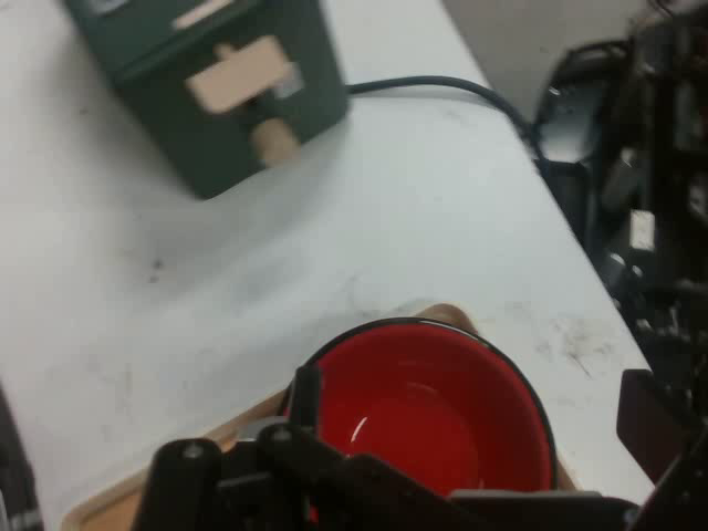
point (447, 90) distance from viewpoint: 488 mm
viewer distance to point (24, 306): 480 mm
camera depth of point (185, 374): 446 mm
point (97, 299) depth from viewpoint: 476 mm
measured depth of point (615, 353): 415 mm
